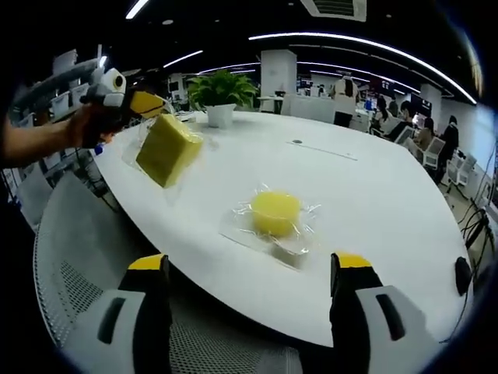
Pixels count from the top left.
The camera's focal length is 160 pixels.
- If the bagged yellow block @ (167,147) and the round block @ (274,212) traded places, would the bagged yellow block @ (167,147) end up to the right or left of the round block @ (274,212)?
= right
- If this image were rotated 180 degrees, on which side of the bagged yellow block @ (167,147) would the round block @ (274,212) be, left or right?
= left
